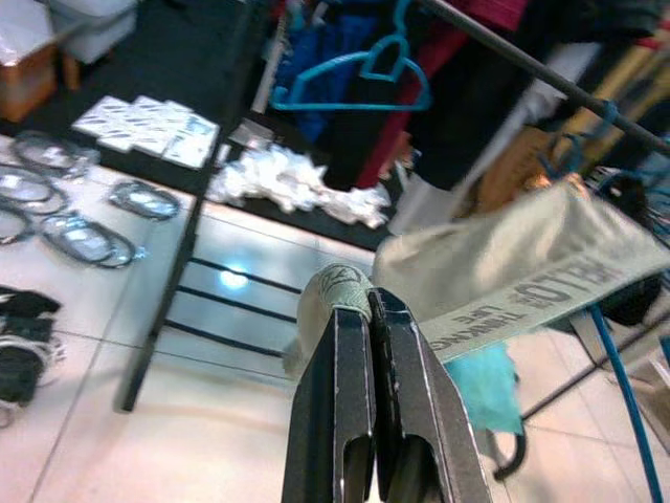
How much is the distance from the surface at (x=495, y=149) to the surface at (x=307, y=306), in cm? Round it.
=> 77
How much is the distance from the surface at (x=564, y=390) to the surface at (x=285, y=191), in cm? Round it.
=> 99
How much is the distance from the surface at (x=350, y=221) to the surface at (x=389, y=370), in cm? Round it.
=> 145
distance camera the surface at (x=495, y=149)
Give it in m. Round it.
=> 0.80
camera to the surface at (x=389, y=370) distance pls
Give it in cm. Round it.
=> 7
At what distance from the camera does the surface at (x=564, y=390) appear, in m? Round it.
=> 1.05
